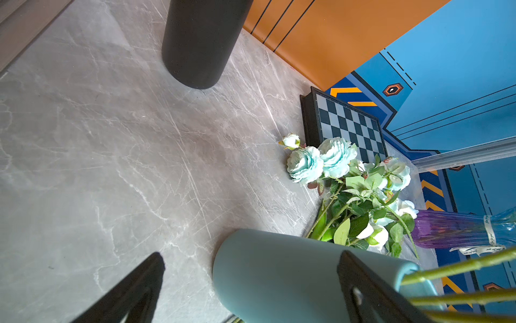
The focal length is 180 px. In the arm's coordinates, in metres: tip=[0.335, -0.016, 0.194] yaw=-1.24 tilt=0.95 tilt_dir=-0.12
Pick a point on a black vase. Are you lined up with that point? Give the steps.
Black vase: pixel (205, 24)
Where the gripper would land if lowered straight down: (181, 242)
Offset right in the picture ≈ -0.026 m, after correcting for the viewing angle (in raw pixels, the point is right of the landing spot)
Offset up in the picture ≈ 0.231 m
Picture right, in the arm's axes = (cos(yaw), sin(yaw)) = (cos(-1.24), sin(-1.24)) = (0.325, -0.946)
Picture up, in the arm's axes = (-sin(yaw), cos(yaw)) = (0.946, 0.325)
Move = offset right × picture right + offset up × picture up = -0.026 × (0.325, -0.946) + 0.231 × (0.946, 0.325) = (0.210, 0.100) m
Target = tip + move = (0.335, -0.016) + (0.210, 0.100) = (0.545, 0.084) m
Length of the move = √(0.210² + 0.100²) = 0.233 m
Lined up (within 0.02 m)? 0.233 ≥ 0.02, so no
